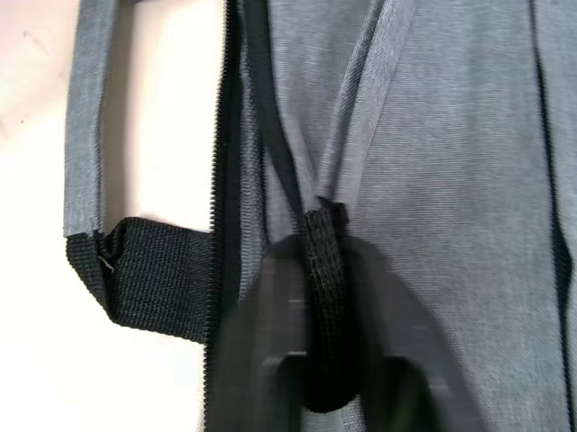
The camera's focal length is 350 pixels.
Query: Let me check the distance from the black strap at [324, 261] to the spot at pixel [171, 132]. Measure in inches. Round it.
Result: 3
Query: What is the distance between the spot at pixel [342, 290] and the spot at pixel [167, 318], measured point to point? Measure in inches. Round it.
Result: 3
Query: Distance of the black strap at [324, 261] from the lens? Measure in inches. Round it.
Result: 3
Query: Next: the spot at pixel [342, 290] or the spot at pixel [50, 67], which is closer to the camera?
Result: spot at pixel [342, 290]
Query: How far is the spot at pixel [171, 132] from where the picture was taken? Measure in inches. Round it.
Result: 5
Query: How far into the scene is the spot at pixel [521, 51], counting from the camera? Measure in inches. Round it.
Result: 5
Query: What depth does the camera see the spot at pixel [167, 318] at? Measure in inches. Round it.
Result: 5
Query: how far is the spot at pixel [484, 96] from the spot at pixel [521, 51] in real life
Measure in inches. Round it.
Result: 1
